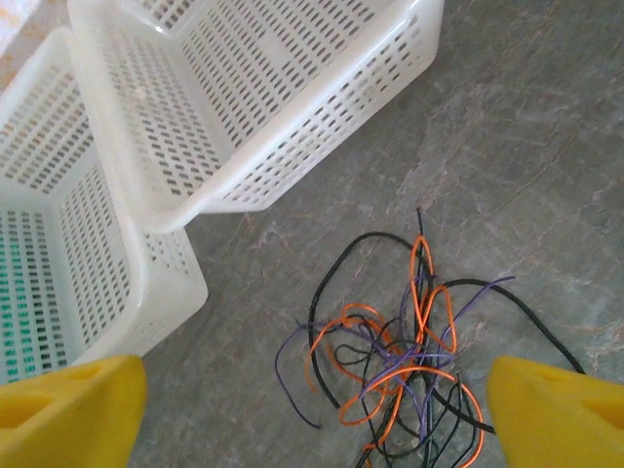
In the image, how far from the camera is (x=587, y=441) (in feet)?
0.20

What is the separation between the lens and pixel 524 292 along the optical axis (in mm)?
227

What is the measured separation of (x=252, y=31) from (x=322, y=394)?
348mm

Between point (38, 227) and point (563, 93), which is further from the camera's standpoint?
point (38, 227)

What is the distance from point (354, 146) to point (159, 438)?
309mm

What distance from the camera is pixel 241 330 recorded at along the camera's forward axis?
0.32 m

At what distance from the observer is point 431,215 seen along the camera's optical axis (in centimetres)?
26.4

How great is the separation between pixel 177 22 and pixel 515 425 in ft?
1.64

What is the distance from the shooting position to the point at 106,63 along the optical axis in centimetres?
33.9

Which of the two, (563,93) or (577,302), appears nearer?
(577,302)

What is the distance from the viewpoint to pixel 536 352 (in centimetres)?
21.7

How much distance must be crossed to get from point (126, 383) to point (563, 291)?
0.746 feet

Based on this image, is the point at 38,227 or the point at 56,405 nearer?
the point at 56,405

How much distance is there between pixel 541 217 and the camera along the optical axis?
0.757 feet

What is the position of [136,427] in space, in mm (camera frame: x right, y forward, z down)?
(-43, 91, 48)

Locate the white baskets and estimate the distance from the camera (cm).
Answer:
(245, 108), 36.7 cm

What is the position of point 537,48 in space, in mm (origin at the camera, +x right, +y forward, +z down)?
(149, 253, -123)

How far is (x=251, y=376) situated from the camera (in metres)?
0.31

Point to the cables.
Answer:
(409, 362)
